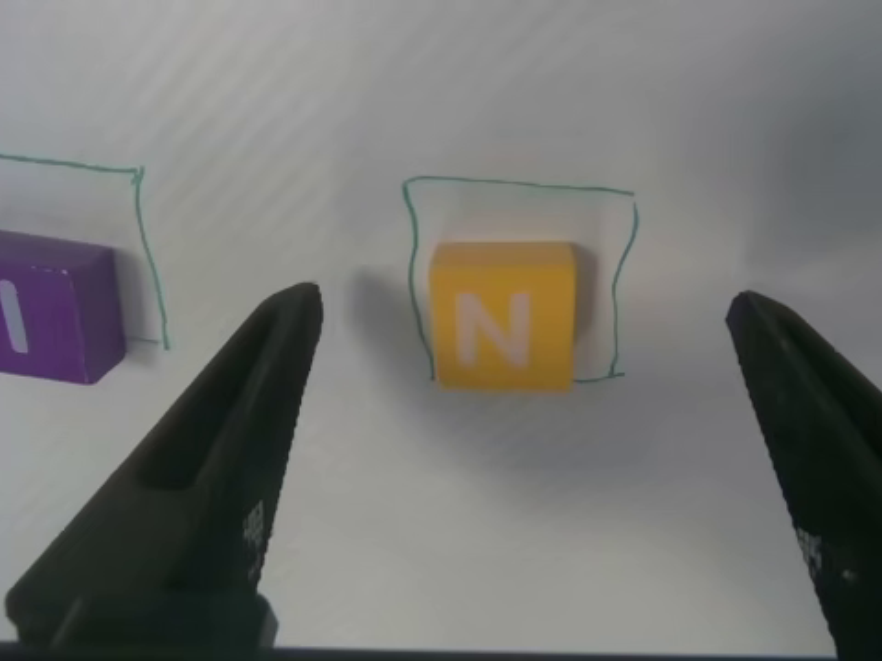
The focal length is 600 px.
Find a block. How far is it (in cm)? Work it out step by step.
Position in the image: (30, 285)
Opposite edges: (21, 373), (39, 238)
Size in the image = √((39 − 21)² + (373 − 238)²) = 136 px
Physical size ≈ 3.0 cm
Depth = focal length × physical size ÷ size in the image = 600 × 3.0 ÷ 136 = 13.2 cm
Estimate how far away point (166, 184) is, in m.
0.130
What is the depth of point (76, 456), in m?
0.163
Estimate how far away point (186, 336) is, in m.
0.146
